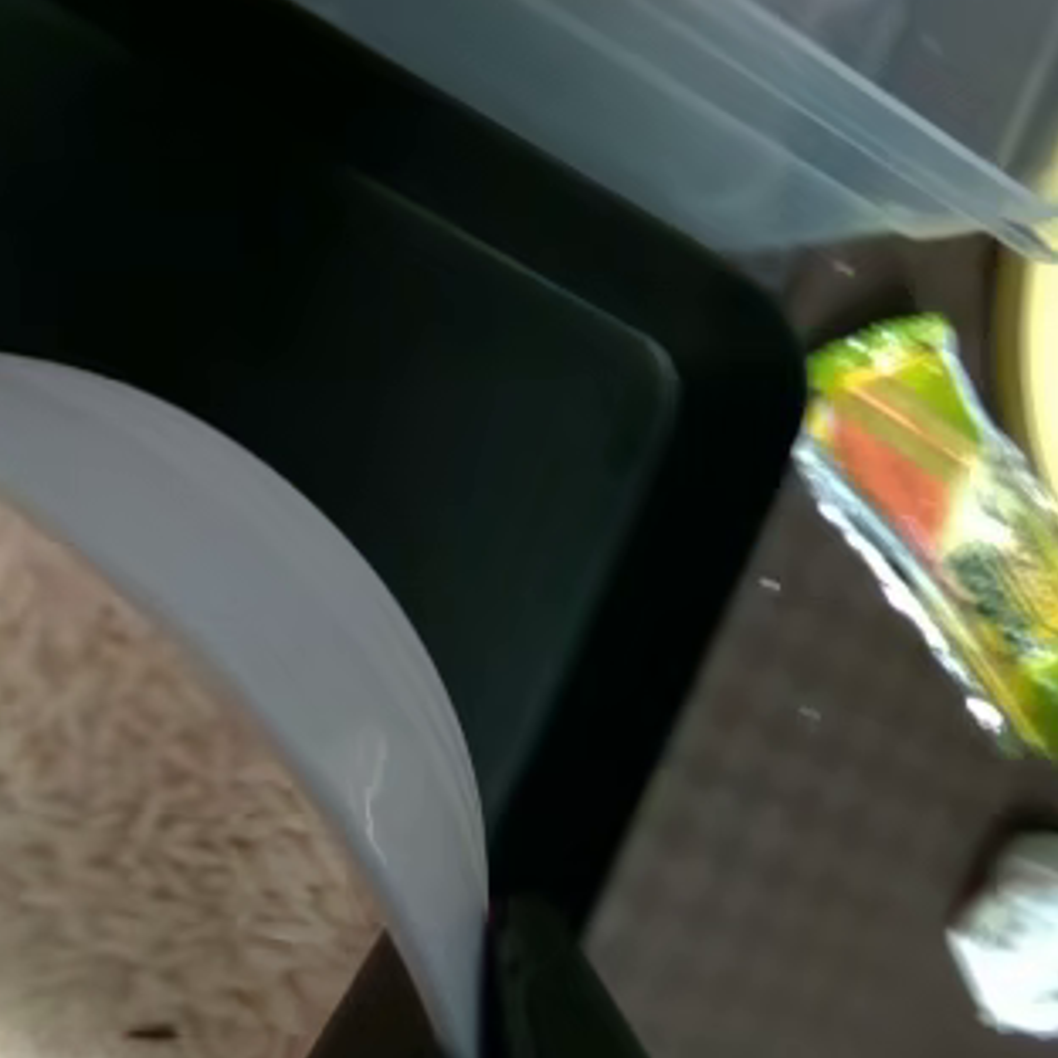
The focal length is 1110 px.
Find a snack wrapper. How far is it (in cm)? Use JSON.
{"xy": [934, 500], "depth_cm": 29.7}
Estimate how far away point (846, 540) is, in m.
0.295
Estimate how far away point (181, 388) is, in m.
0.234
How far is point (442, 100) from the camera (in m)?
0.215
